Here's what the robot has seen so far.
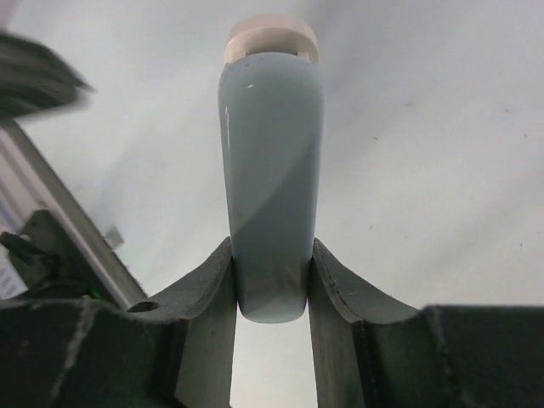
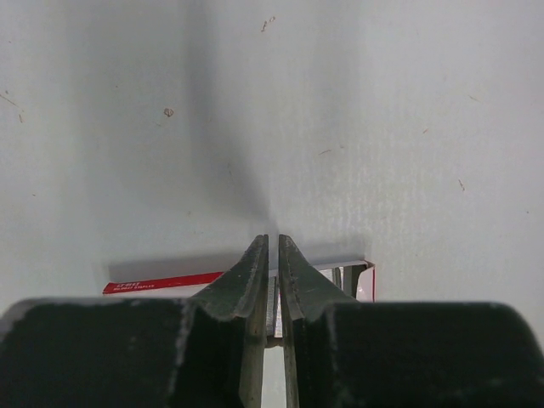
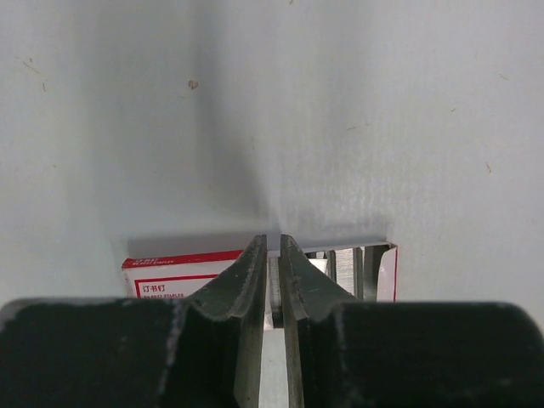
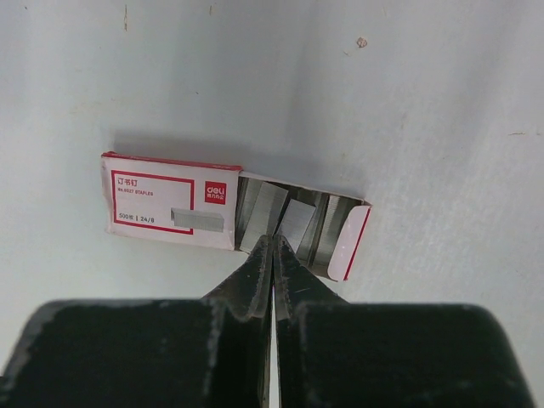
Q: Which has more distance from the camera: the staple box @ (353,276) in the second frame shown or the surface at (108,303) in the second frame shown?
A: The staple box @ (353,276) in the second frame shown is farther.
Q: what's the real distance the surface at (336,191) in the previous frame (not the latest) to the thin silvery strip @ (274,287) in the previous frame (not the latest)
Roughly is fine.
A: Best guess: 55 millimetres.
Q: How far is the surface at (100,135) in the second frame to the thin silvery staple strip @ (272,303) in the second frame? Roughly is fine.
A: About 111 millimetres apart.
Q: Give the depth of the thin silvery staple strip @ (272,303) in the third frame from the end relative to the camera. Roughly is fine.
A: That's 162 millimetres.
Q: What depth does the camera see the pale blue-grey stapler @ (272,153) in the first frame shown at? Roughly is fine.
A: About 92 millimetres from the camera.
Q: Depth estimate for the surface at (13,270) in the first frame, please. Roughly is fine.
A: Estimated at 317 millimetres.
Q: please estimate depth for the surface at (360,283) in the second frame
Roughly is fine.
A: Depth: 161 millimetres.
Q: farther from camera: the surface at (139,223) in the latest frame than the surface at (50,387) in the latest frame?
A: yes
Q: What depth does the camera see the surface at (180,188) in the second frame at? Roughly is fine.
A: Depth: 154 millimetres.
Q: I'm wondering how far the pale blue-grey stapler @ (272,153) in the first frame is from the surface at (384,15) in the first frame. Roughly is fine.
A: Approximately 160 millimetres.
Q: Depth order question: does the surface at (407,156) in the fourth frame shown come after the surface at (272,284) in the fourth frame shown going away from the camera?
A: yes
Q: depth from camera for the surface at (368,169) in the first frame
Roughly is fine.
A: It's about 208 millimetres away.
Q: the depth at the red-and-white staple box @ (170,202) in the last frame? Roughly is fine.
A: 157 millimetres.
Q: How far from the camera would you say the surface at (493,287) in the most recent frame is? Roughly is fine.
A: About 151 millimetres.
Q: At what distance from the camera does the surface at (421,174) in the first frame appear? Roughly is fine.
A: Maybe 198 millimetres.
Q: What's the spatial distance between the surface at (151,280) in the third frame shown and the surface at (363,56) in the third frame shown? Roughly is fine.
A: Roughly 138 millimetres in a straight line.
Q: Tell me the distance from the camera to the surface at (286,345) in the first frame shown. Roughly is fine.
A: The surface at (286,345) in the first frame shown sits about 237 millimetres away.
